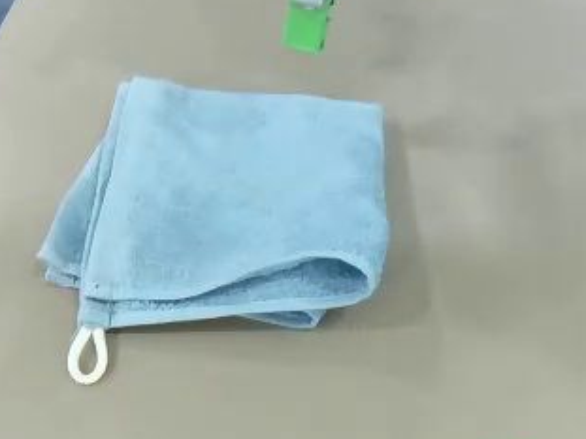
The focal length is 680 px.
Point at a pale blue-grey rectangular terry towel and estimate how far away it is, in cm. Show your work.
Location: (217, 204)
Edge pixels: (63, 202), (383, 202)
Size in pixels = 383 - 63 = 320 px
True size ~ 19.9 cm
Distance from the camera = focal length * true size / size in pixels = 680 * 19.9 / 320 = 42.3 cm
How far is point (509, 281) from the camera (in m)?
0.389
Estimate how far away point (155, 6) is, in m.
0.540
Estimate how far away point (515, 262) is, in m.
0.395
